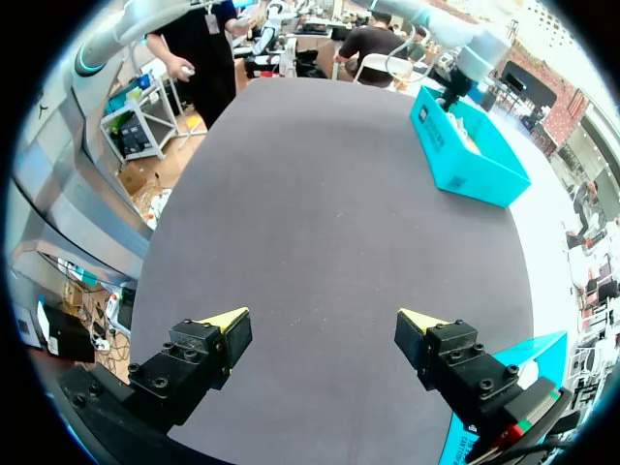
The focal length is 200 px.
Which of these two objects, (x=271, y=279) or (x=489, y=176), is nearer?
(x=271, y=279)

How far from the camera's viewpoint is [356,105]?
0.590 metres

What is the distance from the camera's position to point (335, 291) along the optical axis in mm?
321

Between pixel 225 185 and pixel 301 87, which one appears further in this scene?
pixel 301 87

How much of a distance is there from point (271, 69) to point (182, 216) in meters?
2.684

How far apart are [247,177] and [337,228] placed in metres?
0.225

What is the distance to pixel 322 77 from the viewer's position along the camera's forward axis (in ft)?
5.662

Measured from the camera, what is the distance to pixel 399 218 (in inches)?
15.45

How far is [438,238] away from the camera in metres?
0.381

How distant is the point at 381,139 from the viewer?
507mm

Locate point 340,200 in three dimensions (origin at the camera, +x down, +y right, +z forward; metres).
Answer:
(-0.075, 0.032, 0.399)

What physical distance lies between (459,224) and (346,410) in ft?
1.470

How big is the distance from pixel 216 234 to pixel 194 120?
235.7 centimetres

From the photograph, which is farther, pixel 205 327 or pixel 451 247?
pixel 451 247

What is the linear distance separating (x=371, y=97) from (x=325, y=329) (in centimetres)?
78.9

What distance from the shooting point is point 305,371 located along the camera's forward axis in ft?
0.855

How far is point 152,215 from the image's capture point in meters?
0.736

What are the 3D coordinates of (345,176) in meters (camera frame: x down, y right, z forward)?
(-0.133, 0.046, 0.428)

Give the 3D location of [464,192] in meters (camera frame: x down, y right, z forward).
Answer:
(-0.120, 0.367, 0.433)

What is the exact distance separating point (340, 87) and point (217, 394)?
990 mm

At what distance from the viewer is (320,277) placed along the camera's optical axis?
1.079ft

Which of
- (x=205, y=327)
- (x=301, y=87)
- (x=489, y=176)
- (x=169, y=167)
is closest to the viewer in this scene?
(x=205, y=327)

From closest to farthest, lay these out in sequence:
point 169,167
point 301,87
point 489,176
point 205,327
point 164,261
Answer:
point 205,327 < point 164,261 < point 489,176 < point 301,87 < point 169,167
